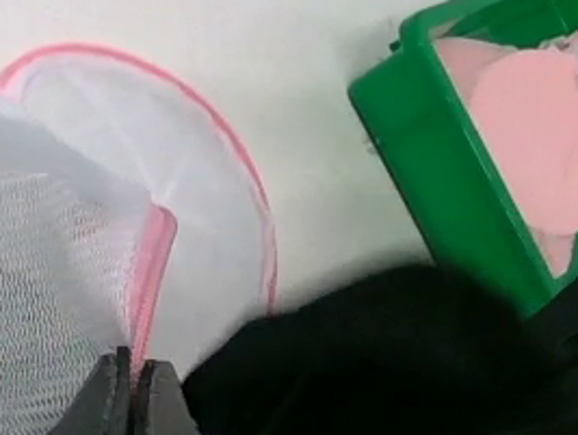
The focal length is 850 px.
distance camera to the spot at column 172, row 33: 0.416 m.
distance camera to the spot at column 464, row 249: 0.492 m.
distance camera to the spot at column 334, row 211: 0.458 m.
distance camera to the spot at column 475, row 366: 0.186 m.
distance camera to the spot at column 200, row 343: 0.360 m.
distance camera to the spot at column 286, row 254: 0.419 m.
